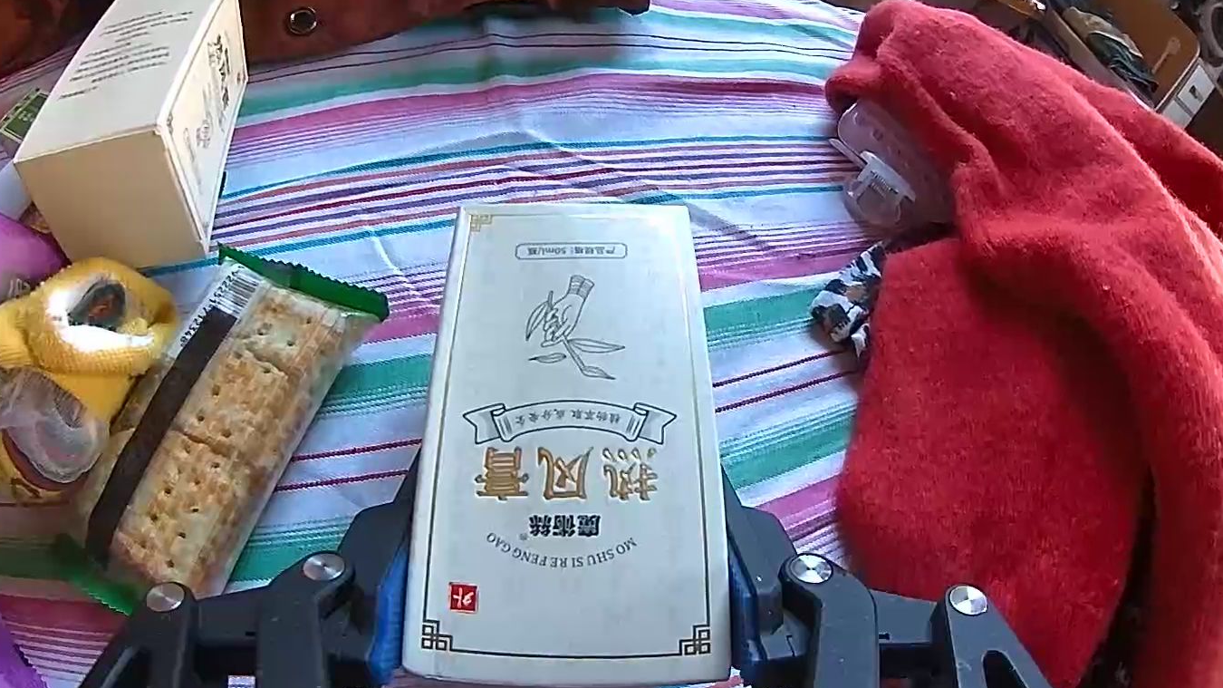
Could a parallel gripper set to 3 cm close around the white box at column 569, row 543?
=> Nope.
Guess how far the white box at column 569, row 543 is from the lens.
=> 8.1 cm.
